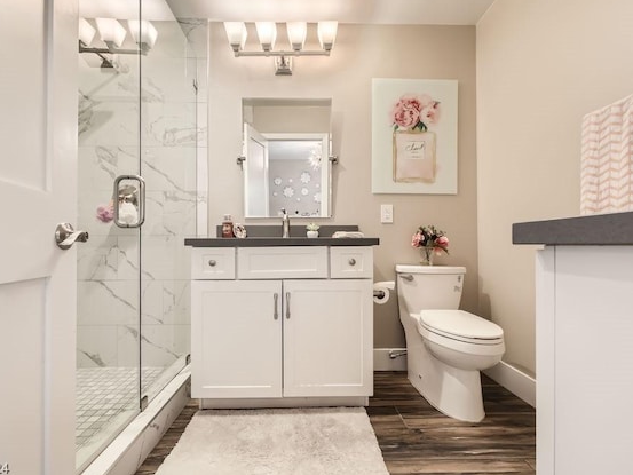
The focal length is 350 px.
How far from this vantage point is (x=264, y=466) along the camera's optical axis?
1336 mm

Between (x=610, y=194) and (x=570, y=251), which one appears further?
(x=610, y=194)

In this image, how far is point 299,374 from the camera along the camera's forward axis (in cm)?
177

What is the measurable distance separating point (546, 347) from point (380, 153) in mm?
1935

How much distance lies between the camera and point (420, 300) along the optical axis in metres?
2.12

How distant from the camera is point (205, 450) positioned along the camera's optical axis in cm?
144

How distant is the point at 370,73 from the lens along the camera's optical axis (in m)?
2.42

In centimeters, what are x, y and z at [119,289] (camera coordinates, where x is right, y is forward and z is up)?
(-97, 169, -25)

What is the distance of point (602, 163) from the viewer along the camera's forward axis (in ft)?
4.15

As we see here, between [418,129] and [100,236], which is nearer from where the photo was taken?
[100,236]

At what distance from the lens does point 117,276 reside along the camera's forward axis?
1.69 m

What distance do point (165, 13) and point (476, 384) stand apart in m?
2.72

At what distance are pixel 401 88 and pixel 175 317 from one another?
2.11 meters

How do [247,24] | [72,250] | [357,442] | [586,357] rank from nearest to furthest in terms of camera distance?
[586,357] < [72,250] < [357,442] < [247,24]

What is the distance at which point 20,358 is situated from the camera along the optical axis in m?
0.70

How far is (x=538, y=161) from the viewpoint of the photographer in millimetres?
1837

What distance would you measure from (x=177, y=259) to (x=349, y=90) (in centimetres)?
161

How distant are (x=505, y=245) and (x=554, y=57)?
1010 millimetres

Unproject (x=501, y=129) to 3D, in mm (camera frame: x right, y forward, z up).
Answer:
(1136, 2163, 660)

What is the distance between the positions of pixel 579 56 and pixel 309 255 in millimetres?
1525

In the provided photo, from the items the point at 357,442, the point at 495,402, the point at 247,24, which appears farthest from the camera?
the point at 247,24

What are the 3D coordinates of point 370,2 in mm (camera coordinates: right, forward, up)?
(339, 2216, 1484)

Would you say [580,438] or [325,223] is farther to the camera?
[325,223]
